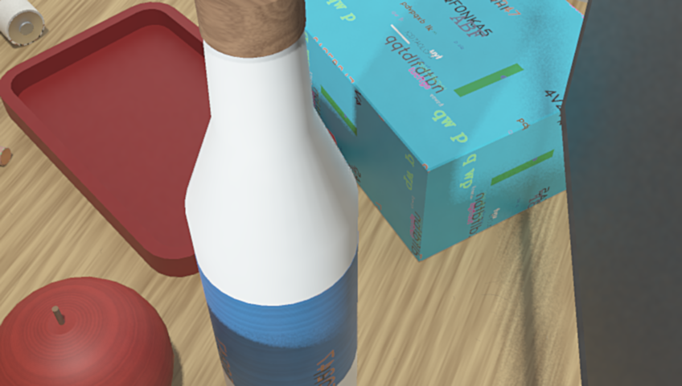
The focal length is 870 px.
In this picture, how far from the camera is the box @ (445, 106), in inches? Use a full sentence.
The distance from the camera to the box @ (445, 106) is 16.7 inches.
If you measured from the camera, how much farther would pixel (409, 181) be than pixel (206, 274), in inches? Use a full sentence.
With pixel (206, 274) set to zero depth, pixel (409, 181) sits at 4.5 inches.
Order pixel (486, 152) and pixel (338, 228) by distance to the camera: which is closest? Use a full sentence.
Between pixel (486, 152) and pixel (338, 228), the one more in the foreground is pixel (338, 228).
